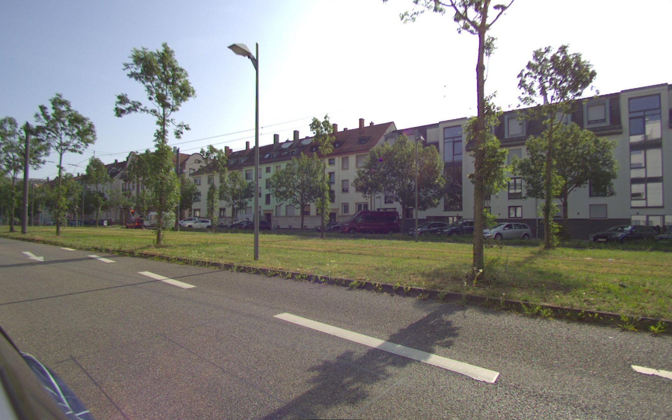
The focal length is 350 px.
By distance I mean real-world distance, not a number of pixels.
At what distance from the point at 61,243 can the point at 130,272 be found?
12041mm

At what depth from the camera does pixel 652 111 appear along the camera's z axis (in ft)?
109

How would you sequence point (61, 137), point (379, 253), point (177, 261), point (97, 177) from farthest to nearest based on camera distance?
1. point (97, 177)
2. point (61, 137)
3. point (379, 253)
4. point (177, 261)

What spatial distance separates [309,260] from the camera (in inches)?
413

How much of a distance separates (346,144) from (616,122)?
98.5 ft

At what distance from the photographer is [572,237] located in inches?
971

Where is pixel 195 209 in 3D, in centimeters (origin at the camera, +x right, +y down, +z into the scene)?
(-2693, 22, 6961)

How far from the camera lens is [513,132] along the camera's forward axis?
3599cm

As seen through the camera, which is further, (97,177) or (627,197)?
(97,177)

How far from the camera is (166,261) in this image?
11580 mm

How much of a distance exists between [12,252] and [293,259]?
513 inches

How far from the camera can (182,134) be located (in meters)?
15.9

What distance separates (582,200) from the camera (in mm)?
31879

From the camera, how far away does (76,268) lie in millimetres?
10098

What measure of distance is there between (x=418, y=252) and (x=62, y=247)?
54.6 ft

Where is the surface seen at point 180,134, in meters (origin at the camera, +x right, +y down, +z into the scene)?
(-6.75, -3.24, 15.62)

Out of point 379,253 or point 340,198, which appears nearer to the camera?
point 379,253

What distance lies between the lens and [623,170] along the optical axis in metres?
30.1

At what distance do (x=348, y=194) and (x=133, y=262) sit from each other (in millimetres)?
37251

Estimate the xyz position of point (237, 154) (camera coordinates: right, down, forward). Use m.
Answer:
(-18.53, -10.56, 69.37)

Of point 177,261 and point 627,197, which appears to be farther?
point 627,197

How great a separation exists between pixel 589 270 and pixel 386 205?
116 ft

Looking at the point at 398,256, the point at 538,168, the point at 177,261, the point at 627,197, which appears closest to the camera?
the point at 177,261
